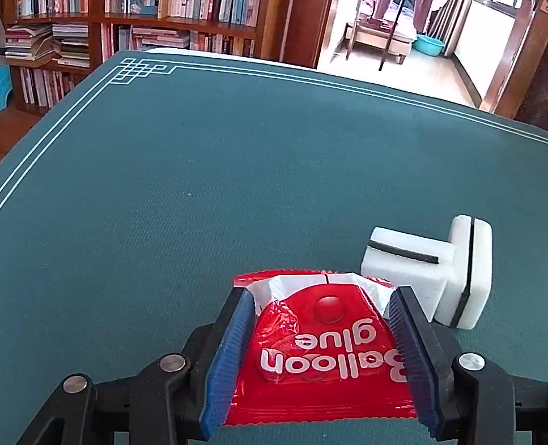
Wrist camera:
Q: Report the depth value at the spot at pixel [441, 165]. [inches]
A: About 12.3 inches
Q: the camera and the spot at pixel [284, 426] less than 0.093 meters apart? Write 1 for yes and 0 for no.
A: 0
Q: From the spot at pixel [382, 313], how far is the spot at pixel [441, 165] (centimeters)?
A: About 25.3 centimeters
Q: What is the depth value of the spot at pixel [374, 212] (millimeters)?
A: About 261 millimeters
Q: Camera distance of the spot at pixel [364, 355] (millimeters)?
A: About 99 millimeters
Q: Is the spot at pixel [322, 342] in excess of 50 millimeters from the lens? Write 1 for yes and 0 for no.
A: 1
